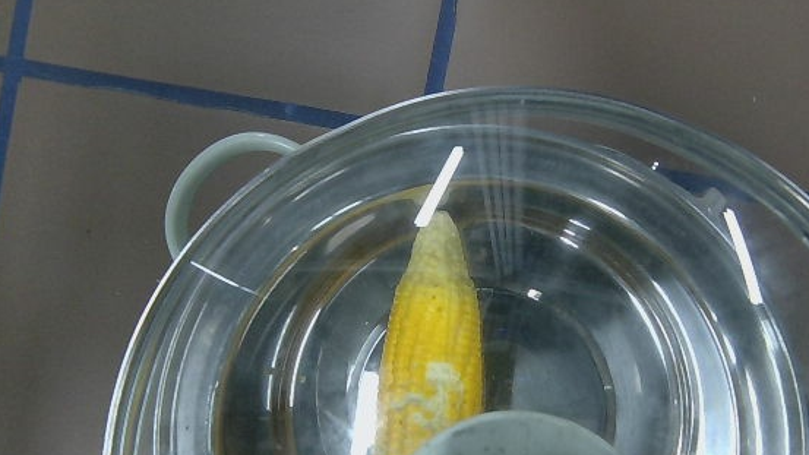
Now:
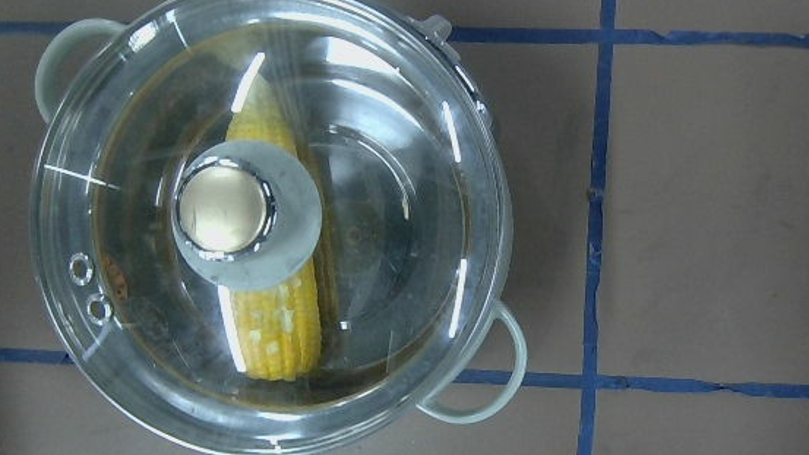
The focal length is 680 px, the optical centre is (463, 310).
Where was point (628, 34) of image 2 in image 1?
out of view
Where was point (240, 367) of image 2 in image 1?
out of view
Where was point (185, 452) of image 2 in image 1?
out of view
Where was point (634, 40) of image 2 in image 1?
out of view
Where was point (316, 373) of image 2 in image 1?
out of view
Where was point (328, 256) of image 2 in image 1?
out of view
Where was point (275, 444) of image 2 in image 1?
out of view
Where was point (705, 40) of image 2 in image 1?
out of view
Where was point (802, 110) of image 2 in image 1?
out of view
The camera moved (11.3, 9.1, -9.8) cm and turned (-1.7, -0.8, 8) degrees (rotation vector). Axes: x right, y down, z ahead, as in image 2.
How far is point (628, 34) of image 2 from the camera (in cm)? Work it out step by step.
Match in image 1: out of view, so can't triangulate
Estimated depth: about 46.2 cm
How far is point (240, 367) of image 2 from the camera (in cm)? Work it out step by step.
Match in image 1: out of view, so can't triangulate
Estimated depth: about 39.5 cm
